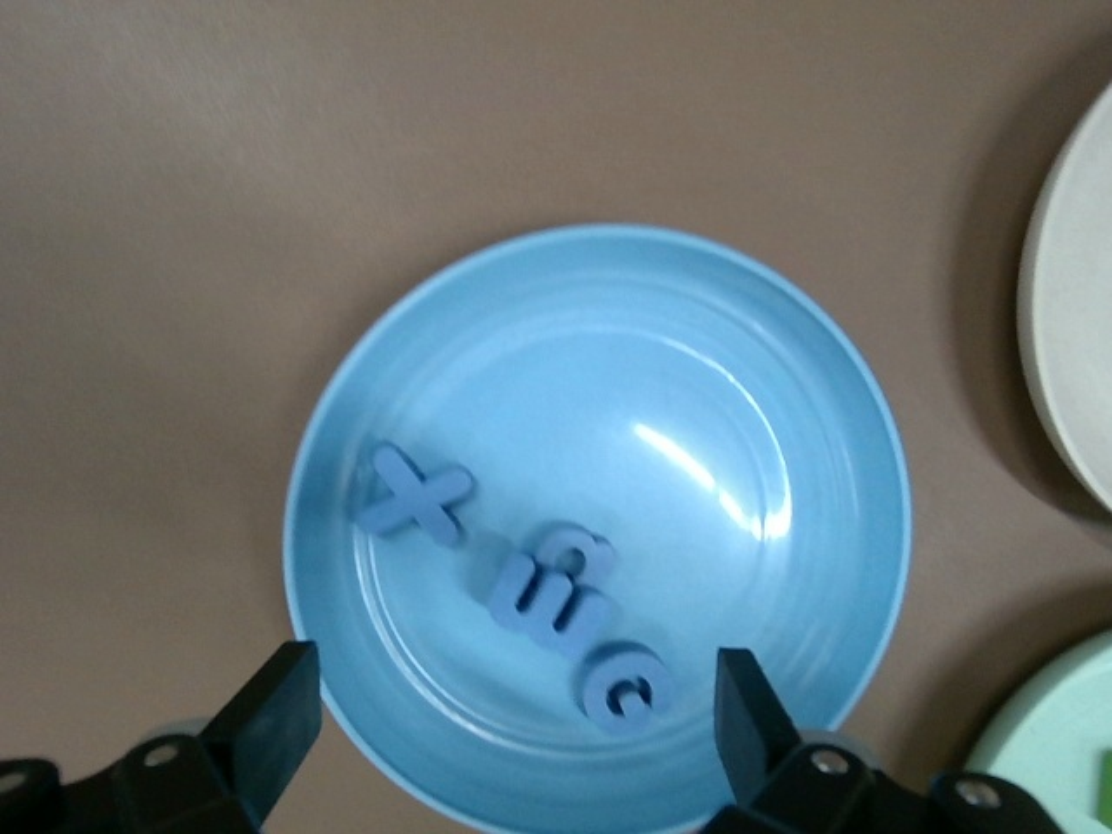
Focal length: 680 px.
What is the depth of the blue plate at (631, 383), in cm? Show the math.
Real size ~ 19.4 cm
Opposite edges: (285, 529), (909, 529)
Size in the image = 909 - 285 = 624 px
Depth = focal length * real size / size in the image = 680 * 19.4 / 624 = 21.1 cm
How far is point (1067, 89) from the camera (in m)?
0.24
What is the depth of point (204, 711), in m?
0.22
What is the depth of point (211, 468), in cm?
21.4
